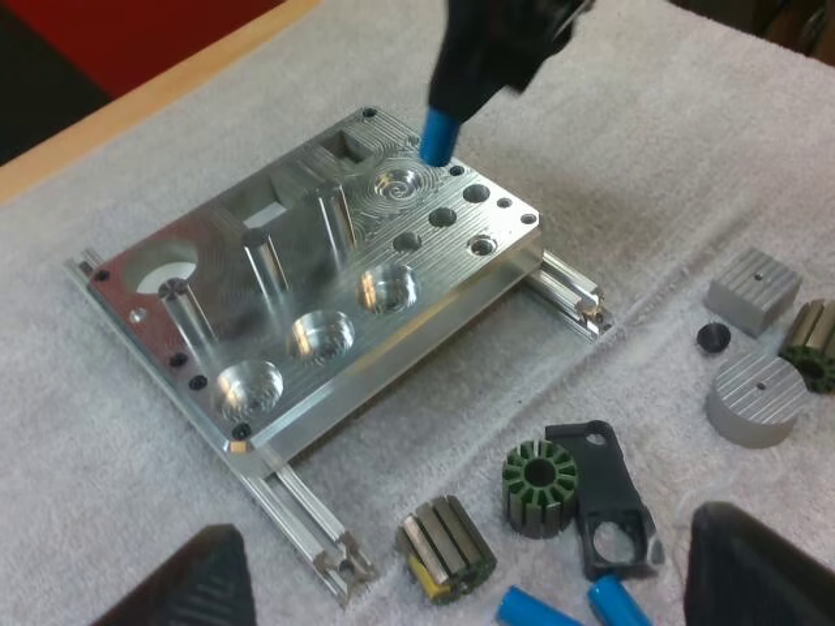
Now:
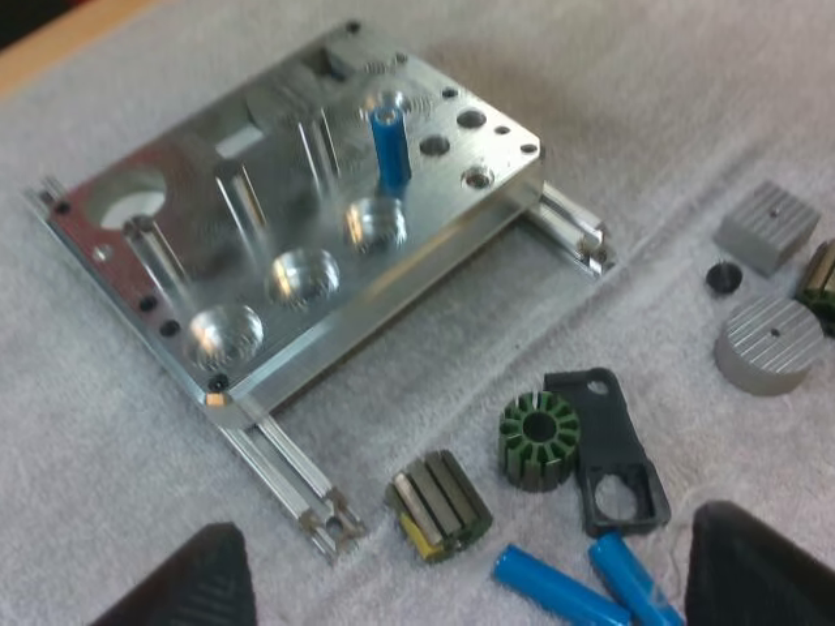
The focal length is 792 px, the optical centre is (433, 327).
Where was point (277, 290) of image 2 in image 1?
[297, 348]
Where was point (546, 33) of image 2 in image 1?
[546, 117]
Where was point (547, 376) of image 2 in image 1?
[547, 428]
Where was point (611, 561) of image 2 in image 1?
[609, 602]
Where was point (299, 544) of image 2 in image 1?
[313, 587]
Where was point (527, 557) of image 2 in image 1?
[529, 599]
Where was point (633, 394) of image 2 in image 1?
[630, 446]
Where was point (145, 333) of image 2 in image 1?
[175, 387]
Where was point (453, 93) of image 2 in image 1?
[460, 171]
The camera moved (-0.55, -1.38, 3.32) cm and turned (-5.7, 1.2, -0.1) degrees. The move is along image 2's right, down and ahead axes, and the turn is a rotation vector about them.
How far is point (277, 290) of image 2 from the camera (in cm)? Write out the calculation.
Same point in image 1: (297, 348)
Lens distortion: small
Corrected for the turn = (297, 348) rotated by (5.7, -1.2, 0.1) degrees = (280, 269)
Shift in y = 269 - 290 = -21 px
Pixels from centre = 269 - 327 = -58 px
Depth = (focal length * move down - pixels from centre * move ahead) / shift = (792 * (-1.38) - (-58) * 3.32) / (-21) = (-1092.96 - (-192.56)) / (-21) = -900.4 / (-21) = 42.9 cm
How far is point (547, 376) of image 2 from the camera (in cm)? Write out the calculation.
Same point in image 1: (547, 428)
Lens distortion: small
Corrected for the turn = (547, 428) rotated by (5.7, -1.2, 0.1) degrees = (529, 349)
Shift in y = 349 - 376 = -27 px
Pixels from centre = 349 - 327 = 22 px
Depth = (focal length * move down - pixels from centre * move ahead) / shift = (792 * (-1.38) - 22 * 3.32) / (-27) = (-1092.96 - 73.04) / (-27) = -1166 / (-27) = 43.2 cm
